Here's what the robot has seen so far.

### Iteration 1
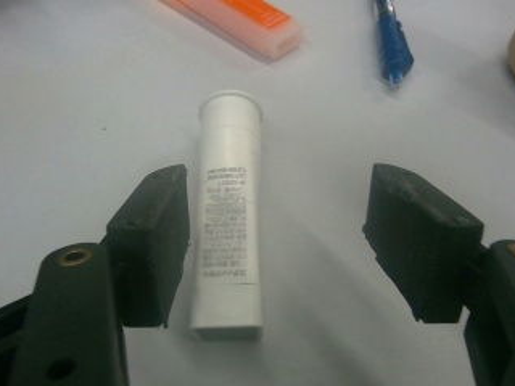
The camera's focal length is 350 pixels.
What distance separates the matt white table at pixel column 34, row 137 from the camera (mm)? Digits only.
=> 160
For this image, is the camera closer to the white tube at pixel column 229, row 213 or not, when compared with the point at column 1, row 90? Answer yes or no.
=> yes
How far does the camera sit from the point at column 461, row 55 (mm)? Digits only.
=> 192

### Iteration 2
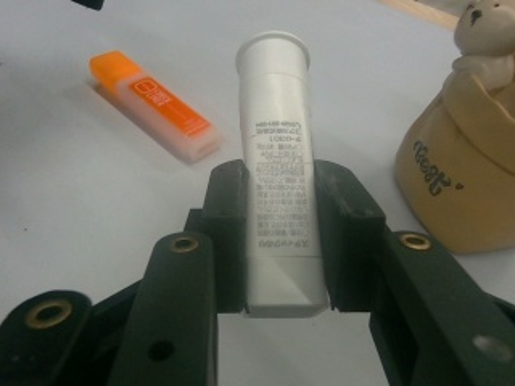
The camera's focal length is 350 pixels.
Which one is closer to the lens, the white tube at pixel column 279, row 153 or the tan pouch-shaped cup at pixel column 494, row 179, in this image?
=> white tube
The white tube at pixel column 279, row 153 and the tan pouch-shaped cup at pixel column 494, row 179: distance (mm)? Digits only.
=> 107
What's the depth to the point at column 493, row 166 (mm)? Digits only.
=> 142
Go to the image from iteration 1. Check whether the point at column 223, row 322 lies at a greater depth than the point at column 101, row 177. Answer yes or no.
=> no
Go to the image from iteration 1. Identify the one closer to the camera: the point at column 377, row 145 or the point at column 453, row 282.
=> point at column 453, row 282
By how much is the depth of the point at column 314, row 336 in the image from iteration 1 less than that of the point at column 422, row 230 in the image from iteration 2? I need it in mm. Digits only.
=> 81
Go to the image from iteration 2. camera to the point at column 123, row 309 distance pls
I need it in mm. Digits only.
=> 65
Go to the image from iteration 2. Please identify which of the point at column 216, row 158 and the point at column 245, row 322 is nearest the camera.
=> point at column 245, row 322
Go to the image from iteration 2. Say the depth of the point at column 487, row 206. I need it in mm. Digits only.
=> 152
